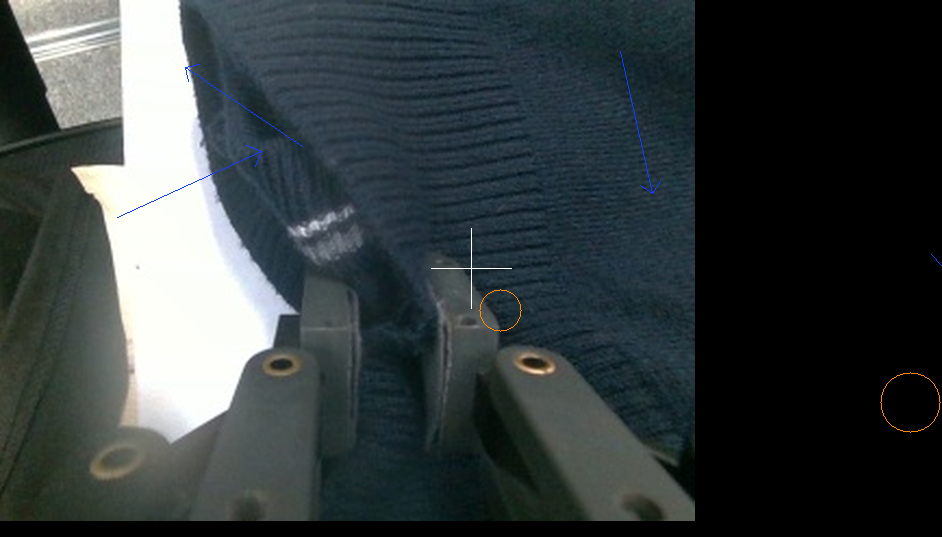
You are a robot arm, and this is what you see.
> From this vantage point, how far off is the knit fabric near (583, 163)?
140 millimeters
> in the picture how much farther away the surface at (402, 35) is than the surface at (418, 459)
30 millimeters
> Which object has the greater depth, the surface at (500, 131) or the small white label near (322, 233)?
the surface at (500, 131)
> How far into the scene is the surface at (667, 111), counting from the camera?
156 millimeters
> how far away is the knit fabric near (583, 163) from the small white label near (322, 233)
90 millimeters
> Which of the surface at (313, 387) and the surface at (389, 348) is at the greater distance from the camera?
the surface at (389, 348)
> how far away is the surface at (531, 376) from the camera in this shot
69 millimeters
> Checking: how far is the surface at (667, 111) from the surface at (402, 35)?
99 millimeters
